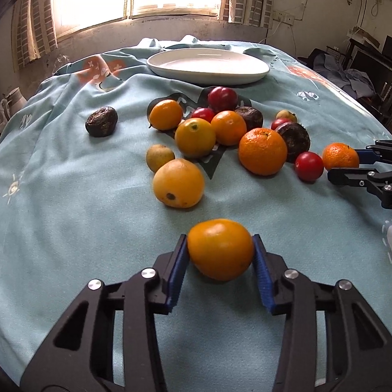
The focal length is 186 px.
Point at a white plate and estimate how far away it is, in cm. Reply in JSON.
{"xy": [207, 67], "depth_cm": 34.2}
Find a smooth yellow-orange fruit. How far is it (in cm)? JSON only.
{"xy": [221, 249], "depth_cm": 9.6}
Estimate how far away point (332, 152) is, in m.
0.165
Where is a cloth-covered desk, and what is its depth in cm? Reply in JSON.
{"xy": [68, 211], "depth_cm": 12.4}
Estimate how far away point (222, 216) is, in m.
0.143
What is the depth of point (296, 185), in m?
0.171
